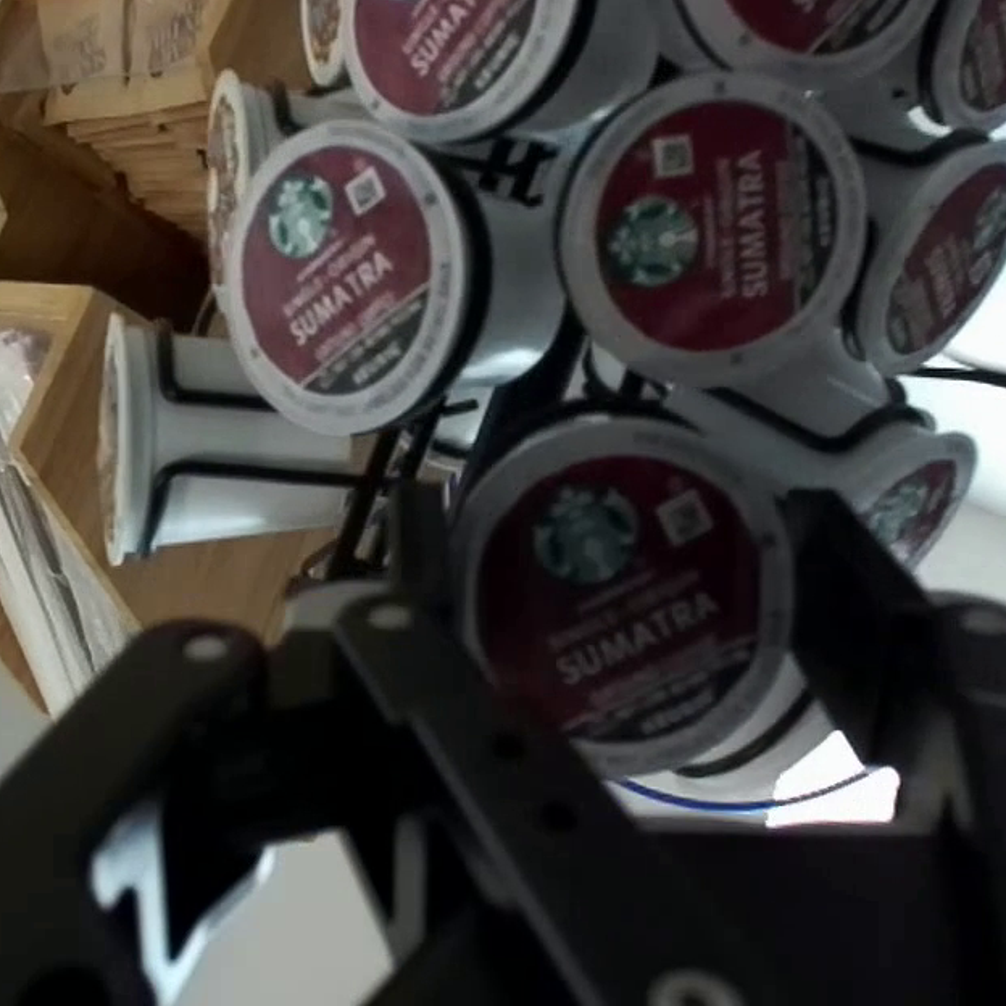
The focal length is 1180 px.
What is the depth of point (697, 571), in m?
0.153
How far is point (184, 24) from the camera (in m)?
0.406
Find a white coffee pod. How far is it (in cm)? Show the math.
Location: (631, 603)
Edges: (496, 461), (764, 696)
Span in pixels = sqrt((764 - 496)^2 + (696 - 461)^2) = 356 px
Physical span ≈ 4.7 cm
Depth = focal length * physical span / span in pixels = 1180 * 4.7 / 356 = 15.6 cm
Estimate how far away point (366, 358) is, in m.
0.175
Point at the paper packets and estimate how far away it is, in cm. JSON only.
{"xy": [168, 24], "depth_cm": 41.4}
